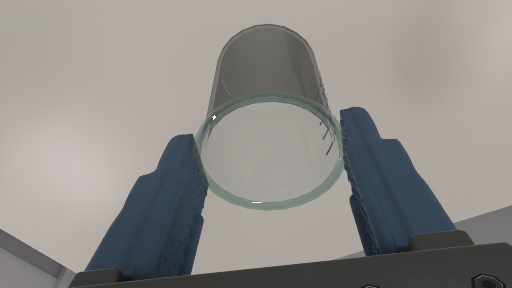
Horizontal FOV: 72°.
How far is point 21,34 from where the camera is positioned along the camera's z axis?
1.077 ft

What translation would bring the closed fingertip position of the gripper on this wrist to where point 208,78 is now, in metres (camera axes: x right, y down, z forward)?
(-0.054, -0.069, 0.203)

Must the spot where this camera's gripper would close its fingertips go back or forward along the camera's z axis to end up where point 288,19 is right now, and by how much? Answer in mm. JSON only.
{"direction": "forward", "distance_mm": 164}

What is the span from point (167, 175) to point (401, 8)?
0.914 feet

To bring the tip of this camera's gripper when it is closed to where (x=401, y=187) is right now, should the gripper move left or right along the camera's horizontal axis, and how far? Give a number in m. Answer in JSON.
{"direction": "right", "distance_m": 0.032}

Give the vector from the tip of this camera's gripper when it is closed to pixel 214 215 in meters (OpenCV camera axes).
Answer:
(-0.064, 0.098, 0.341)

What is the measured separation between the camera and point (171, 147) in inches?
5.54

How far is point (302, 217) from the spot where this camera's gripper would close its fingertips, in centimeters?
36.2

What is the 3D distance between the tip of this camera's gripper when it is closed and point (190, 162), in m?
0.035

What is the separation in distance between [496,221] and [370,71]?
143.0 centimetres

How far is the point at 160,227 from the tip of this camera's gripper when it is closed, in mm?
66

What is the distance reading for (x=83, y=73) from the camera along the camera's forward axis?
0.354 meters

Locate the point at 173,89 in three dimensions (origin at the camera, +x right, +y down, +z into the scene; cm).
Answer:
(-8.6, -5.7, 36.5)

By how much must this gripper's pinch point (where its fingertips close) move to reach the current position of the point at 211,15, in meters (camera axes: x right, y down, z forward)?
(-0.046, -0.118, 0.162)

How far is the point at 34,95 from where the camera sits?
1.216ft

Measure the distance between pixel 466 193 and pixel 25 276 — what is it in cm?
232.7

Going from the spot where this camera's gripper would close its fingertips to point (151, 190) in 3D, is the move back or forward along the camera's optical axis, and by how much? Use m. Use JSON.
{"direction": "back", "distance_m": 0.038}

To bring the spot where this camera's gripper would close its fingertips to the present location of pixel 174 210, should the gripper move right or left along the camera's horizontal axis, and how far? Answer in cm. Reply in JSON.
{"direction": "left", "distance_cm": 3.2}

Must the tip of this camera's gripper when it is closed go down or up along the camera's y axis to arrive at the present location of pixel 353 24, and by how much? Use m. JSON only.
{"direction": "up", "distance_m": 0.111}

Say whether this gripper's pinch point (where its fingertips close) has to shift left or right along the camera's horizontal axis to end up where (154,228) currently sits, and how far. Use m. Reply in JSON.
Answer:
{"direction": "left", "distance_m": 0.035}
